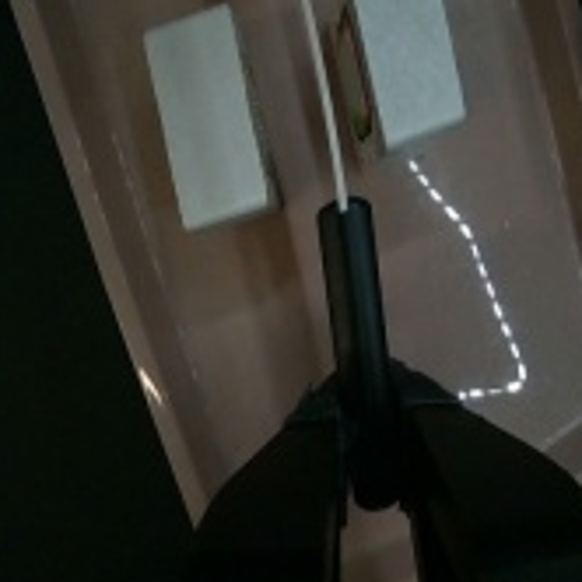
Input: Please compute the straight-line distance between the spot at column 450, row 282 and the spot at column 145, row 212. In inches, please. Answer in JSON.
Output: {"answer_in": 4}
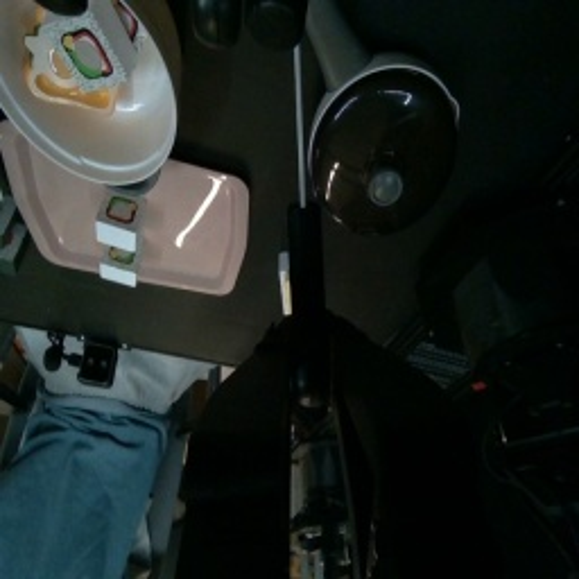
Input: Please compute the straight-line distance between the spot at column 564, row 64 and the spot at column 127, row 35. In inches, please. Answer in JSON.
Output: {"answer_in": 12}
